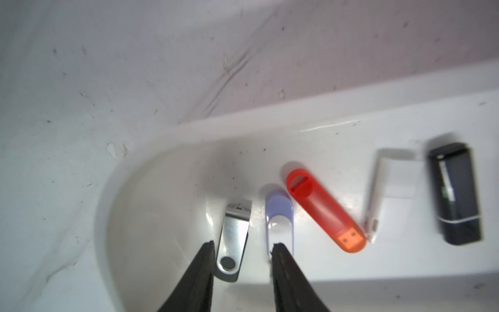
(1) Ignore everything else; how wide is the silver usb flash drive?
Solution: 1.9 cm
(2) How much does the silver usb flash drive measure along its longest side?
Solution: 5.6 cm
